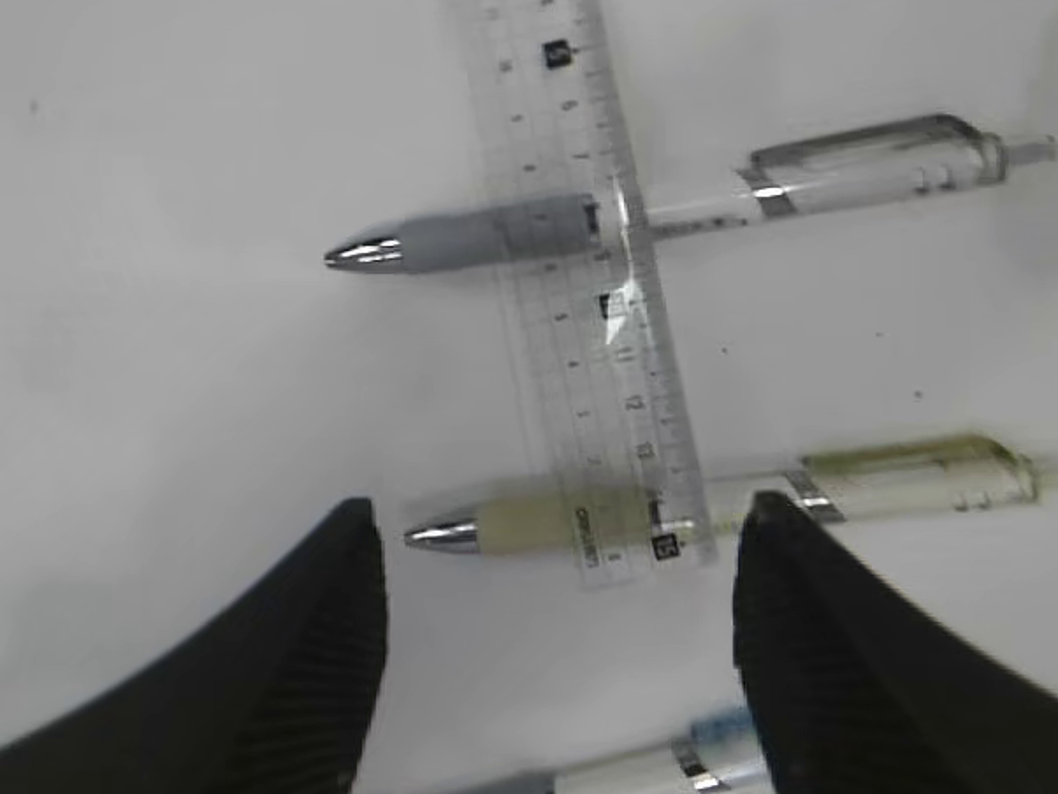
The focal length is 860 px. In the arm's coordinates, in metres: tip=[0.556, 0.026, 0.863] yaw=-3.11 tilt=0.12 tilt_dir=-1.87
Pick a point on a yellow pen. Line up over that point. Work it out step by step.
Yellow pen: pixel (877, 473)
Going straight down, the gripper lands at: (540, 366)
Offset right in the picture: about 0.073 m
Offset up in the picture: about -0.025 m
Picture right, in the arm's axes = (cos(yaw), sin(yaw)) = (cos(-3.11), sin(-3.11)) = (-1.000, -0.032)
Picture up, in the arm's axes = (-sin(yaw), cos(yaw)) = (0.032, -1.000)
Move = offset right * picture right + offset up * picture up = 0.073 * (-1.000, -0.032) + (-0.025) * (0.032, -1.000) = (-0.074, 0.023) m
New position = tip + move = (0.556, 0.026) + (-0.074, 0.023) = (0.482, 0.049) m
Distance to move = sqrt((-0.074)^2 + 0.023^2) = 0.077 m
Lined up already (within 0.02 m)? 0.077 >= 0.02, so no
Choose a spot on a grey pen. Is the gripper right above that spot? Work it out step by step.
Grey pen: pixel (492, 234)
Going straight down, the gripper lands at: (540, 366)
Offset right in the picture: about -0.010 m
Offset up in the picture: about 0.028 m
Picture right, in the arm's axes = (cos(yaw), sin(yaw)) = (cos(-3.11), sin(-3.11)) = (-1.000, -0.032)
Picture up, in the arm's axes = (-sin(yaw), cos(yaw)) = (0.032, -1.000)
Move = offset right * picture right + offset up * picture up = -0.010 * (-1.000, -0.032) + 0.028 * (0.032, -1.000) = (0.011, -0.028) m
New position = tip + move = (0.556, 0.026) + (0.011, -0.028) = (0.567, -0.002) m
Distance to move = sqrt(0.011^2 + (-0.028)^2) = 0.030 m
Lined up (within 0.02 m)? 0.030 >= 0.02, so no
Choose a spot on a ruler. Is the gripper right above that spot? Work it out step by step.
Ruler: pixel (563, 215)
Going straight down, the gripper lands at: (540, 366)
Offset right in the picture: about 0.005 m
Offset up in the picture: about 0.032 m
Picture right, in the arm's axes = (cos(yaw), sin(yaw)) = (cos(-3.11), sin(-3.11)) = (-1.000, -0.032)
Picture up, in the arm's axes = (-sin(yaw), cos(yaw)) = (0.032, -1.000)
Move = offset right * picture right + offset up * picture up = 0.005 * (-1.000, -0.032) + 0.032 * (0.032, -1.000) = (-0.004, -0.032) m
New position = tip + move = (0.556, 0.026) + (-0.004, -0.032) = (0.552, -0.006) m
Distance to move = sqrt((-0.004)^2 + (-0.032)^2) = 0.032 m
Lined up (within 0.02 m)? 0.032 >= 0.02, so no
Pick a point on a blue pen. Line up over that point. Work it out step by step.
Blue pen: pixel (703, 763)
Going straight down, the gripper lands at: (540, 366)
Offset right in the picture: about 0.037 m
Offset up in the picture: about -0.095 m
Picture right, in the arm's axes = (cos(yaw), sin(yaw)) = (cos(-3.11), sin(-3.11)) = (-1.000, -0.032)
Picture up, in the arm's axes = (-sin(yaw), cos(yaw)) = (0.032, -1.000)
Move = offset right * picture right + offset up * picture up = 0.037 * (-1.000, -0.032) + (-0.095) * (0.032, -1.000) = (-0.040, 0.094) m
New position = tip + move = (0.556, 0.026) + (-0.040, 0.094) = (0.516, 0.120) m
Distance to move = sqrt((-0.040)^2 + 0.094^2) = 0.102 m
Lined up already (within 0.02 m)? 0.102 >= 0.02, so no
